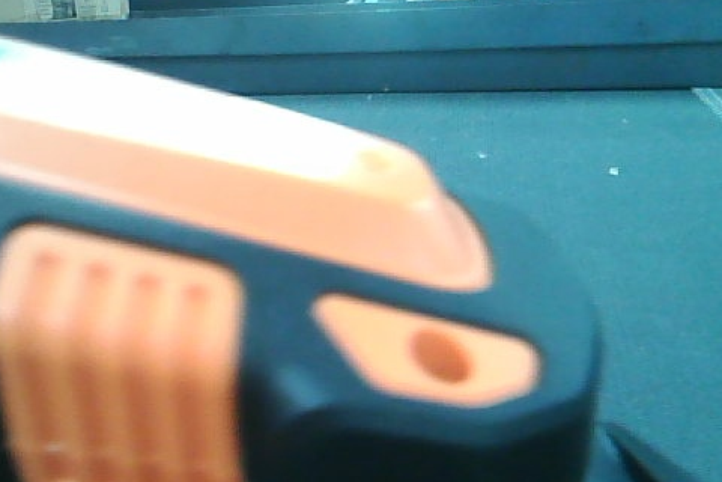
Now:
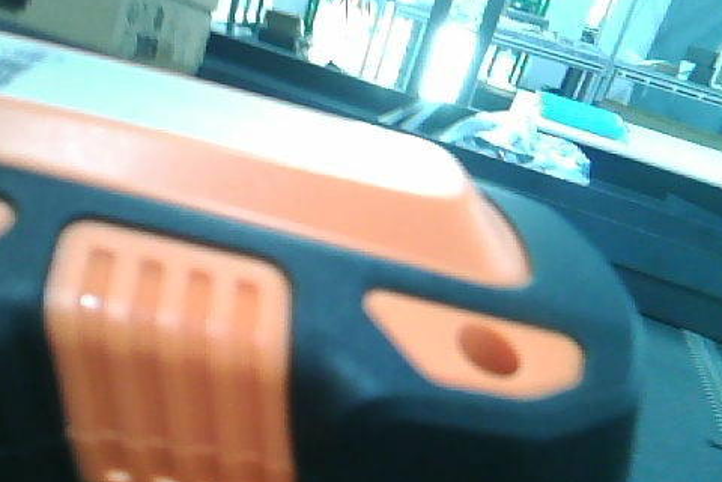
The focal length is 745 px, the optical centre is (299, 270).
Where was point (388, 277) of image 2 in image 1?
moved
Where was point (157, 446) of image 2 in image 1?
moved
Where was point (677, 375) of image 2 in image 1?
[697, 127]
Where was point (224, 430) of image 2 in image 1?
moved
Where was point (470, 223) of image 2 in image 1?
moved
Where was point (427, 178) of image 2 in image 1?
moved
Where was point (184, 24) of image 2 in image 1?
out of view
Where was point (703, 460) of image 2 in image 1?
out of view
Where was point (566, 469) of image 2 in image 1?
on the gripper
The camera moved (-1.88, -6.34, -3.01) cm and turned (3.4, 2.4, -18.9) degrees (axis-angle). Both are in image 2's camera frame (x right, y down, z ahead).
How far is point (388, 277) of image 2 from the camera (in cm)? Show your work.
Match in image 1: it moved, so can't triangulate
Estimated depth ≈ 6.5 cm
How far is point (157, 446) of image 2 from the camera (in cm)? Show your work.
Match in image 1: it moved, so can't triangulate
Estimated depth ≈ 6.3 cm
